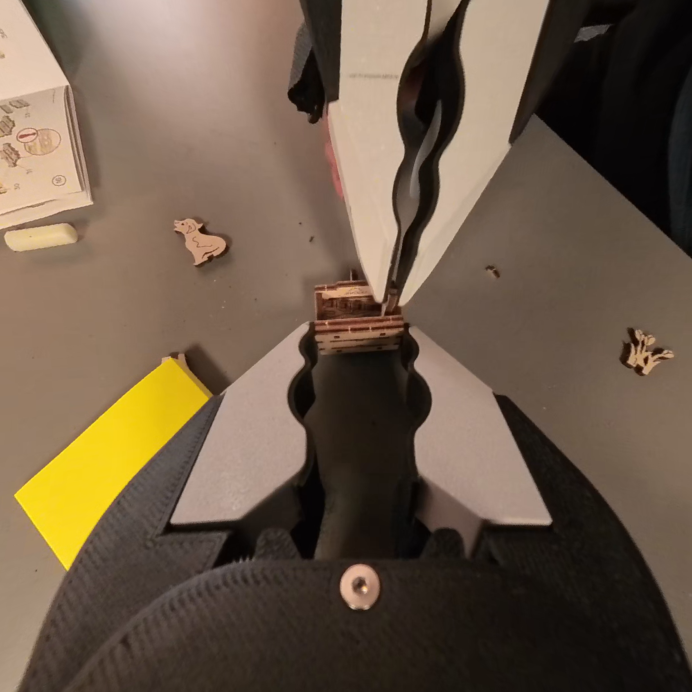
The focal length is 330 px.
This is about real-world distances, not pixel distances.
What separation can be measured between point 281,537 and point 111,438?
4.52 inches

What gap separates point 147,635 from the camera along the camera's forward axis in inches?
1.76

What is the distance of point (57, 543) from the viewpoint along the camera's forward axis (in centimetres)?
12.7

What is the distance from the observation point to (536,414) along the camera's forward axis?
142 millimetres

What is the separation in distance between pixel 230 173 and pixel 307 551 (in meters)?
0.193

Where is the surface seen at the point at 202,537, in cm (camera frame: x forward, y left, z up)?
(6.0, 2.6, -3.5)

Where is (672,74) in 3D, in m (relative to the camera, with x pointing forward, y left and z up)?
(0.243, -0.245, 0.202)

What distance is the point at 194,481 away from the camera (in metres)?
0.070

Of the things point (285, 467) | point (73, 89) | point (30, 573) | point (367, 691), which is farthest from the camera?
point (73, 89)

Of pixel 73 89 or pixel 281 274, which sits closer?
pixel 281 274

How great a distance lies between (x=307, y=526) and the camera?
0.130m

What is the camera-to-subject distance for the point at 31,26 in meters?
0.197

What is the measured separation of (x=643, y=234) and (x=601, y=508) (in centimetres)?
17.8

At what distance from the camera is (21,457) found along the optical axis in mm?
145

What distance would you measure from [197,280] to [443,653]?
171 millimetres

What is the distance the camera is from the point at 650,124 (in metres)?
0.247

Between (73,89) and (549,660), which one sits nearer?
(549,660)

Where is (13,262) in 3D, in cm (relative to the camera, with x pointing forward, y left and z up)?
(17.6, 16.4, 4.1)

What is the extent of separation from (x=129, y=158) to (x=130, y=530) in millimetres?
208

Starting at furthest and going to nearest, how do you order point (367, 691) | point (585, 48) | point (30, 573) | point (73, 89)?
point (585, 48), point (73, 89), point (30, 573), point (367, 691)

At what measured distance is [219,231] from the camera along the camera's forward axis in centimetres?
17.9

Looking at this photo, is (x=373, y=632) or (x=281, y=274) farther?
(x=281, y=274)

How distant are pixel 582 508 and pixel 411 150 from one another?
7.65 inches
